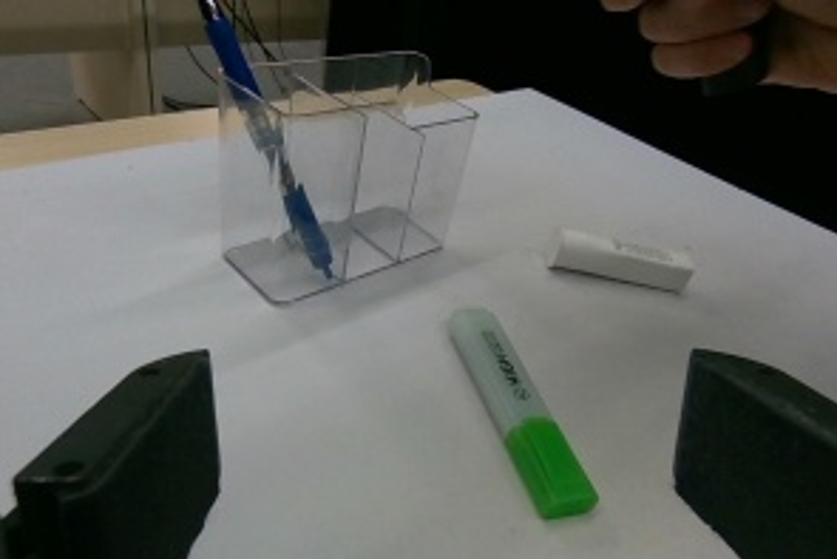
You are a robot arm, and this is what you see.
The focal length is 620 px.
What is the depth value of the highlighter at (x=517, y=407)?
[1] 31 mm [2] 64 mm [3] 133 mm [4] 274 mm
[4]
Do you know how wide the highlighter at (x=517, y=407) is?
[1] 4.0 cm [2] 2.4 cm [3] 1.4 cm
[2]
